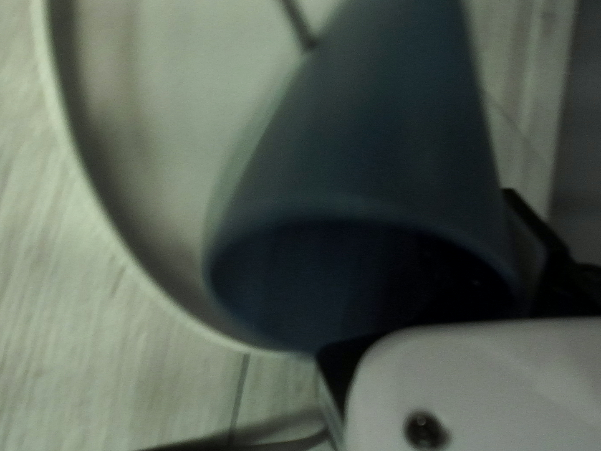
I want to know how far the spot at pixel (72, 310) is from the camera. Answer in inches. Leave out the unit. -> 5.6
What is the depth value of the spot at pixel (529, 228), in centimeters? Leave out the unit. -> 14.7
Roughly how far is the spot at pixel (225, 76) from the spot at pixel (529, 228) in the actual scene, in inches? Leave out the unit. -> 4.9
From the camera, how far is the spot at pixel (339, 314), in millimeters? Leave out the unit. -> 175
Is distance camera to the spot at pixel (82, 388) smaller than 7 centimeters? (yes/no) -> No
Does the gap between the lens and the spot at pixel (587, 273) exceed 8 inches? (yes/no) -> No
